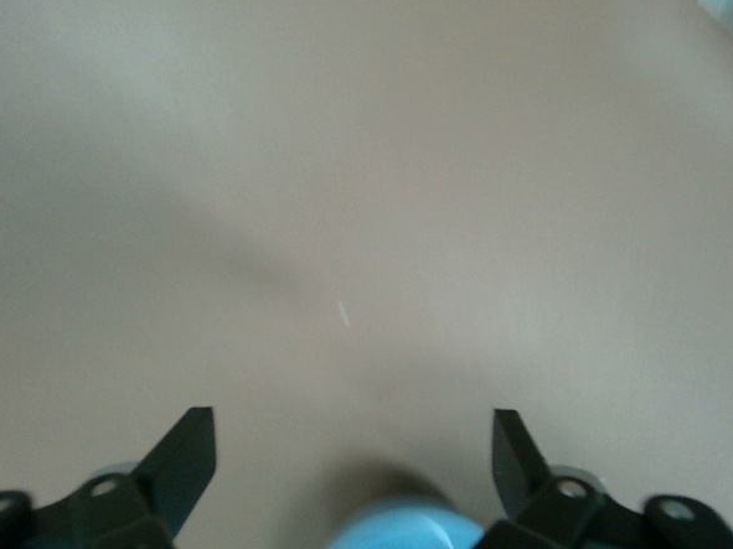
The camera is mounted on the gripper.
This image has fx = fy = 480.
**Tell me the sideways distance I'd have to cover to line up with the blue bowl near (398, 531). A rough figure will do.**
My estimate is 2 cm to the right.

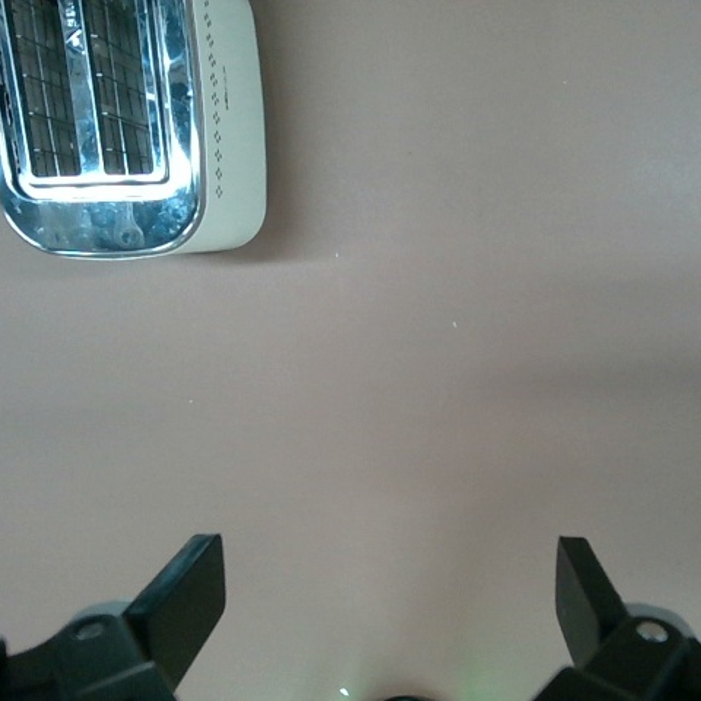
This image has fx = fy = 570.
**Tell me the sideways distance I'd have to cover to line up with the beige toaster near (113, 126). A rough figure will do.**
My estimate is 22 cm to the left.

